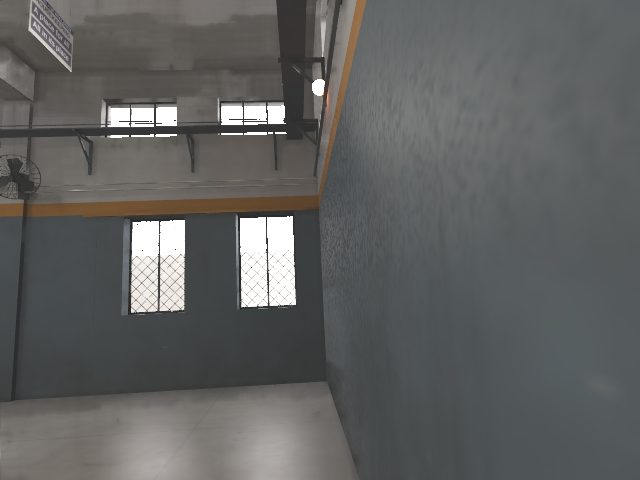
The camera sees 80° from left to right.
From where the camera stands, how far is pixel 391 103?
109.8 cm

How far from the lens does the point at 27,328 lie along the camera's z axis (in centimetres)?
426.9

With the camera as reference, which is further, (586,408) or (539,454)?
(539,454)

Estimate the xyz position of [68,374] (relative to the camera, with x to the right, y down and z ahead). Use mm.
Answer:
(-2774, 1483, 4224)

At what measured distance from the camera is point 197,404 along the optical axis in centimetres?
364.7

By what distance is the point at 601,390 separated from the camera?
368 millimetres

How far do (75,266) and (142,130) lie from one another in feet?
5.70

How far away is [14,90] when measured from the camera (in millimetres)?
4360

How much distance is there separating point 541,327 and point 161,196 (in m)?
4.68

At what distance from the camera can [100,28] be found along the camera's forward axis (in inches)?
158.28

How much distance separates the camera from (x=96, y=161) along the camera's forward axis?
458.2cm

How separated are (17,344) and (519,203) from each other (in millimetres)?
5320

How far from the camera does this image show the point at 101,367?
425.3 cm

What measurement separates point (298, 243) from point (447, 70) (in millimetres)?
3923

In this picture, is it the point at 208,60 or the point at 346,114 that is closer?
the point at 346,114

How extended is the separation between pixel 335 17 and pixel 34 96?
4461 mm

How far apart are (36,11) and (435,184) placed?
12.518ft

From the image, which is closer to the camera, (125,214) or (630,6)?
(630,6)

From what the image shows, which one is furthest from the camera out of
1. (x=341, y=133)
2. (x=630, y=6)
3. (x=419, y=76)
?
(x=341, y=133)

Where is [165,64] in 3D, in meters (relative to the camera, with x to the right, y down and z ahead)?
(-1.889, -2.145, 4.681)

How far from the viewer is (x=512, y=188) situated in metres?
0.51

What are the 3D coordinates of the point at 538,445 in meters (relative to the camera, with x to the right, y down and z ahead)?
(0.268, 0.252, 0.470)

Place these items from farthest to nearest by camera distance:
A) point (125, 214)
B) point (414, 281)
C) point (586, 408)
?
point (125, 214)
point (414, 281)
point (586, 408)
